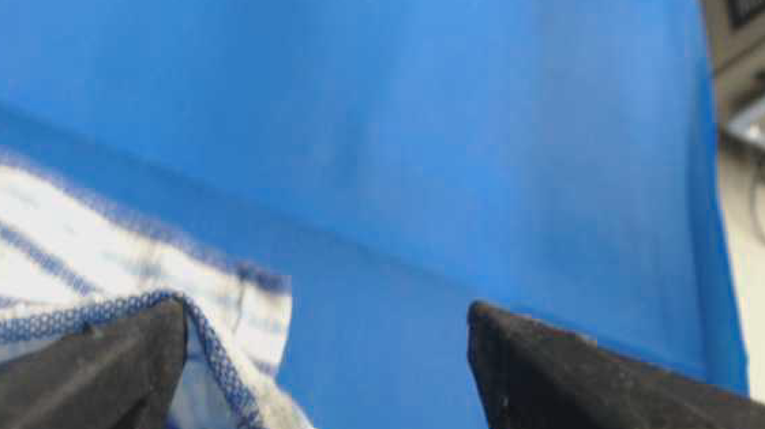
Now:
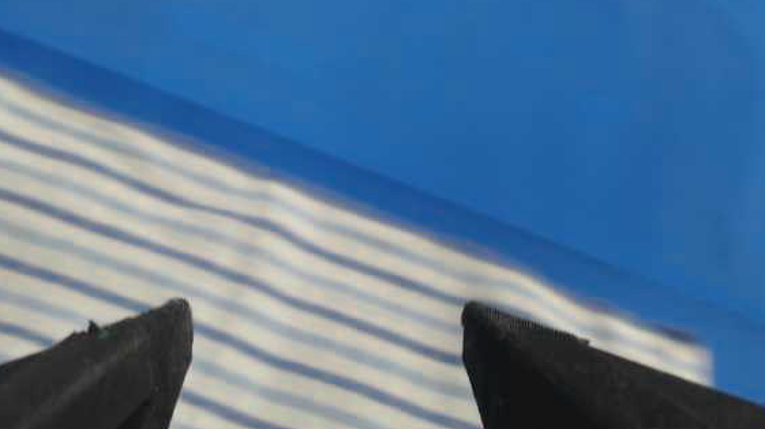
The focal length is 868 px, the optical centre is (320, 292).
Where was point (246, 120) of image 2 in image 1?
out of view
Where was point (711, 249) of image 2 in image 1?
[346, 177]
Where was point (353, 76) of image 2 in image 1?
out of view
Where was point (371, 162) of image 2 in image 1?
out of view
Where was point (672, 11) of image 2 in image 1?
out of view
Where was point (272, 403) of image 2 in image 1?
out of view
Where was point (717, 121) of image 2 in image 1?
[371, 12]
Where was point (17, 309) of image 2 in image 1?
out of view
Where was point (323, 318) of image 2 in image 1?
out of view
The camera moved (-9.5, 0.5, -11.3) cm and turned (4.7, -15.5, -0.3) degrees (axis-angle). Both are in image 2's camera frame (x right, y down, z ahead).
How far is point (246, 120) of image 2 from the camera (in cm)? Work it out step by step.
Match in image 1: out of view, so can't triangulate
Depth by eye ≈ 38.8 cm
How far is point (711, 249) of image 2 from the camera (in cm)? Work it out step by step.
Match in image 1: (346, 177)
Lens distortion: small
Without the rotation = (346, 177) rotated by (-4.7, 15.5, 0.3) degrees = (588, 246)
Disparity in x = 588 − 711 = -123 px
Pixels from centre = 588 − 320 = 268 px
Depth = (focal length × move right − pixels from centre × move ahead) / disparity = (868 × (-9.5) − 268 × (-11.3)) / (-123) = (-8246 − (-3028.4)) / (-123) = -5217.6 / (-123) = 42.4 cm
